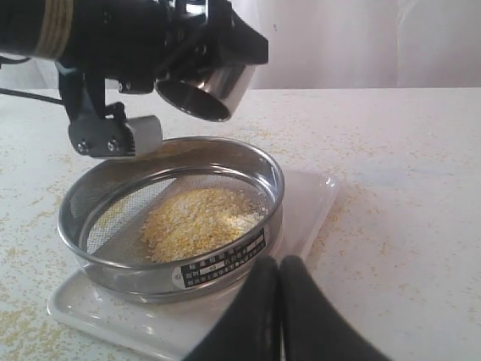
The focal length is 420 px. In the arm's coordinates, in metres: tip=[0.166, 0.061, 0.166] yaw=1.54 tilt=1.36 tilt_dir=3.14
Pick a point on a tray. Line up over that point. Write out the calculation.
Tray: at (163, 332)
Going straight down, the gripper lands: below the picture
Offset right in the picture ~ -0.098 m
Offset up in the picture ~ 0.124 m
Picture right, in the arm's axes = (cos(yaw), sin(yaw)) = (cos(1.54), sin(1.54)) = (0.031, 1.000)
Picture up, in the arm's axes = (-sin(yaw), cos(yaw)) = (-1.000, 0.031)
Move = offset right * picture right + offset up * picture up = -0.098 * (0.031, 1.000) + 0.124 * (-1.000, 0.031) = (-0.127, -0.094) m
New position = tip + move = (0.166, 0.061) + (-0.127, -0.094) = (0.039, -0.033) m
Length of the move = sqrt((-0.127)**2 + (-0.094)**2) = 0.158 m
Lined up before the move (within 0.02 m)? 0.158 >= 0.02, so no
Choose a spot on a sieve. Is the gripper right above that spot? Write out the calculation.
Sieve: at (106, 208)
Going straight down, the gripper lands: below the picture
Offset right in the picture ~ -0.184 m
Offset up in the picture ~ 0.268 m
Picture right, in the arm's axes = (cos(yaw), sin(yaw)) = (cos(1.54), sin(1.54)) = (0.031, 1.000)
Picture up, in the arm's axes = (-sin(yaw), cos(yaw)) = (-1.000, 0.031)
Move = offset right * picture right + offset up * picture up = -0.184 * (0.031, 1.000) + 0.268 * (-1.000, 0.031) = (-0.274, -0.176) m
New position = tip + move = (0.166, 0.061) + (-0.274, -0.176) = (-0.108, -0.115) m
Length of the move = sqrt((-0.274)**2 + (-0.176)**2) = 0.326 m
Lined up (within 0.02 m)? 0.326 >= 0.02, so no
